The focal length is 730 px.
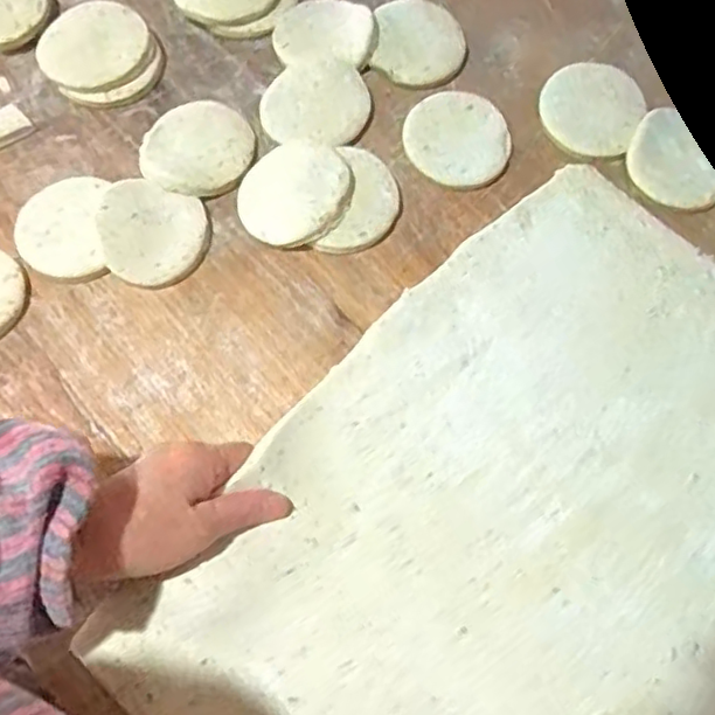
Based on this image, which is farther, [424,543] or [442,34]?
[442,34]

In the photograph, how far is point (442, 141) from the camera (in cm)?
51.1

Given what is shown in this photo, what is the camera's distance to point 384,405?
447mm

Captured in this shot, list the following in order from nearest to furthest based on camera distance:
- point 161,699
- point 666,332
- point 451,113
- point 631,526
point 161,699 < point 631,526 < point 666,332 < point 451,113

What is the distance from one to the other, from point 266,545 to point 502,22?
432 mm

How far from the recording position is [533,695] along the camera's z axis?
0.39 m

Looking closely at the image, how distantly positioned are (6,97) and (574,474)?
18.93 inches

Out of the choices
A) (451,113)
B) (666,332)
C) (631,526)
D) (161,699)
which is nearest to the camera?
(161,699)

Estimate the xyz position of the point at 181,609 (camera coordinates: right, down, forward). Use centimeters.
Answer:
(-9.4, 13.5, 39.1)

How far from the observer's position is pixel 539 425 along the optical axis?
0.44 metres

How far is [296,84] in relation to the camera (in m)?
0.53

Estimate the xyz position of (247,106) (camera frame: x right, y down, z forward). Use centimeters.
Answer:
(-8.2, -18.5, 53.8)

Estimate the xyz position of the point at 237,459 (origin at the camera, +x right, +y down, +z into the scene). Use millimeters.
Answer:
(-68, 58, 411)

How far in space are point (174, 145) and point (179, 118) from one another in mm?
25

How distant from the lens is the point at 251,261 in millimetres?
488

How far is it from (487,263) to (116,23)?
32.4cm

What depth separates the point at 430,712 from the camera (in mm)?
386

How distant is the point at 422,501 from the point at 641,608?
134 millimetres

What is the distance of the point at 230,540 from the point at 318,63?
1.130 feet

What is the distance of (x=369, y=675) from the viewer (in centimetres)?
39.3

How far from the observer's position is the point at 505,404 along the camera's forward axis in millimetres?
445

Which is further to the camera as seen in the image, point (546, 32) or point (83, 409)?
point (546, 32)

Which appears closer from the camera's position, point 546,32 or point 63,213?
point 63,213
